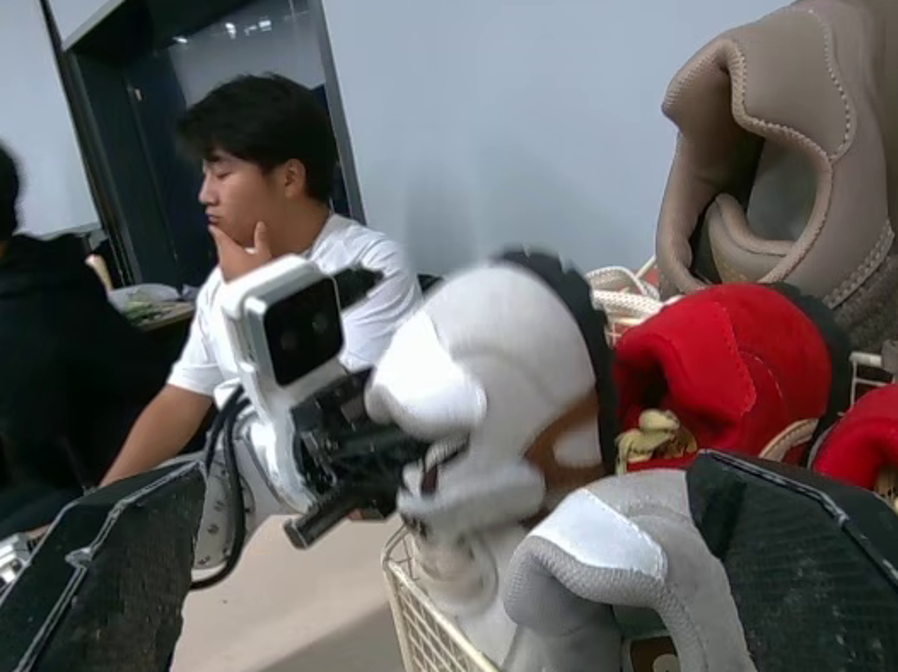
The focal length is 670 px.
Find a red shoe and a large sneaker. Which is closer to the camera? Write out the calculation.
Red shoe: pixel (738, 369), depth ≈ 18.8 cm
Large sneaker: pixel (775, 195), depth ≈ 24.6 cm
Compare the depths: 18.8 < 24.6
Closer: red shoe
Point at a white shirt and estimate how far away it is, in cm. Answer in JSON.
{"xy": [344, 243], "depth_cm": 91.7}
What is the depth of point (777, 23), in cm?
20.2
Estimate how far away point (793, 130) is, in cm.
20.2
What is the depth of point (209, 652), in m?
0.425
